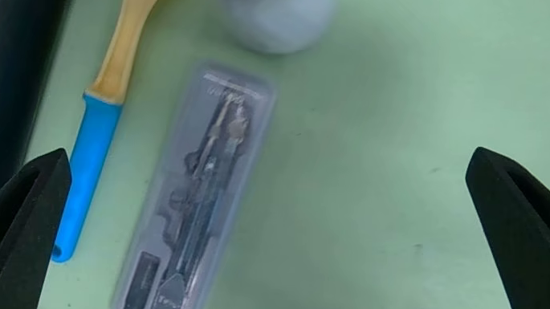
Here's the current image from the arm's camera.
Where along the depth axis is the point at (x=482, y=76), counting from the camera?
21.4 centimetres

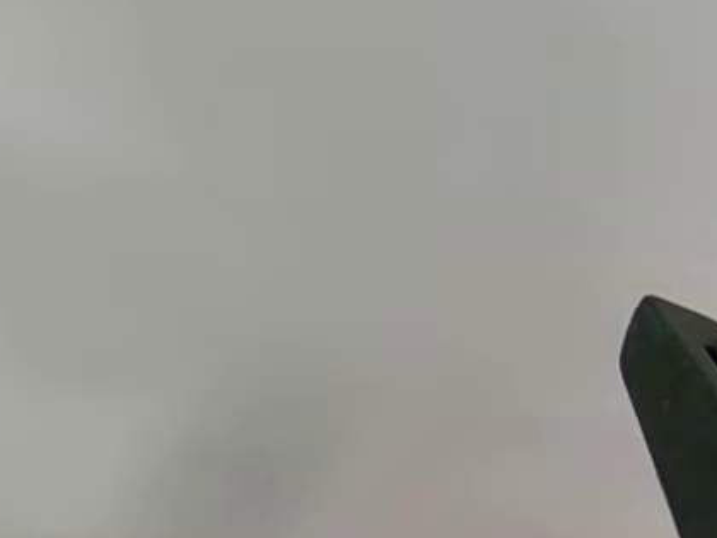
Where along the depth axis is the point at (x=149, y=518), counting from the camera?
27.9 centimetres

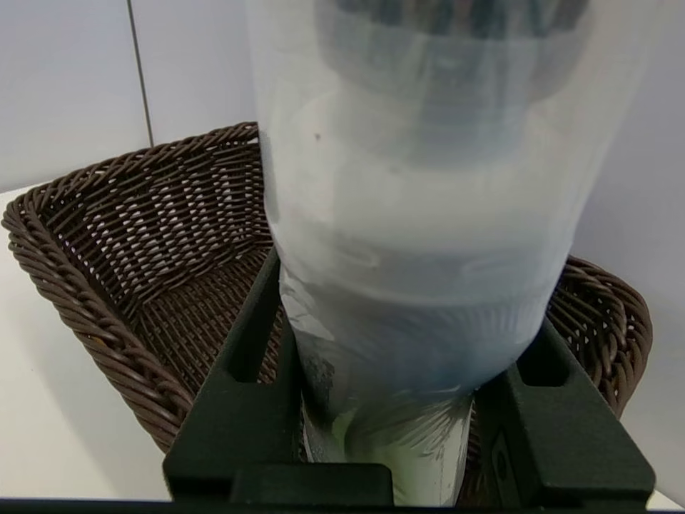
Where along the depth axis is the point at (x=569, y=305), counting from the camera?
23.9 centimetres

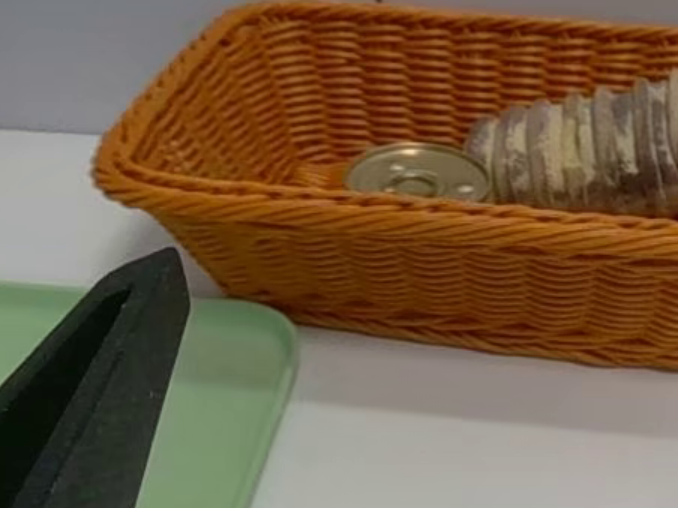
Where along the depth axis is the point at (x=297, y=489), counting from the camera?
37.1 centimetres

